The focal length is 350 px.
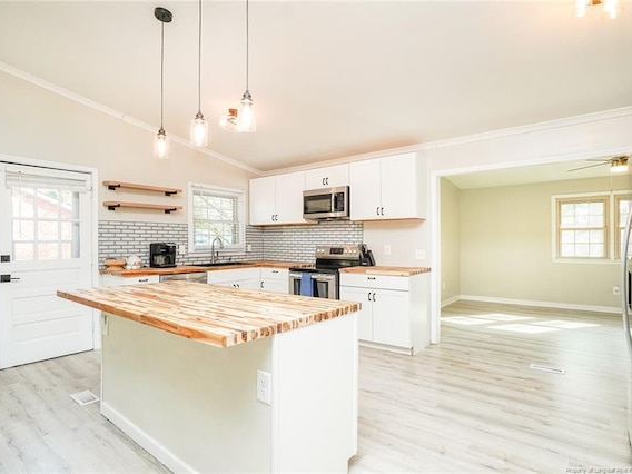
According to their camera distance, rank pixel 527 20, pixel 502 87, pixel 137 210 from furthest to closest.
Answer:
pixel 137 210 → pixel 502 87 → pixel 527 20

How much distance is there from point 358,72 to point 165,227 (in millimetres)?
3198

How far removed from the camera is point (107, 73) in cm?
344

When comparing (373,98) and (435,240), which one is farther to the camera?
(435,240)

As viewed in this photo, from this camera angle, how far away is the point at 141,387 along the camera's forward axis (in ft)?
7.02

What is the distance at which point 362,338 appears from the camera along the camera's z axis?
3.97m

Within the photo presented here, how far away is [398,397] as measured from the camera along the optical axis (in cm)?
268

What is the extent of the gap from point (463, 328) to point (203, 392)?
4.01 meters

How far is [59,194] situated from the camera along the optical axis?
388 cm

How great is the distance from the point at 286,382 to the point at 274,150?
394 cm

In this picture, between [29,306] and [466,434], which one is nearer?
[466,434]

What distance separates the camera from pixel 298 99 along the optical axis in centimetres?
348

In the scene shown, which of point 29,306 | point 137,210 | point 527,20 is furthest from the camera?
point 137,210

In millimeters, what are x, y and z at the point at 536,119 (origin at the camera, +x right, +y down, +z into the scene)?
(2134, -1133, 3282)

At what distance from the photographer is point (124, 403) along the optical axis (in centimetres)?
229

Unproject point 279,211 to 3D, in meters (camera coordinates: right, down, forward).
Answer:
(-0.53, -0.37, 5.23)

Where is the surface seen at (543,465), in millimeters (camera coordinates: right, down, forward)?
(1236, 1241, 1844)

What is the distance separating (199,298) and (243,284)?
2845 millimetres

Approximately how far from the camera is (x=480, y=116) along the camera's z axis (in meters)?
3.34

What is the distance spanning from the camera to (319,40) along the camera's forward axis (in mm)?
2553

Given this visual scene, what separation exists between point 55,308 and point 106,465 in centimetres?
255

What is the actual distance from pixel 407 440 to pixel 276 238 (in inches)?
160

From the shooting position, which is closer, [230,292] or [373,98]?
[230,292]
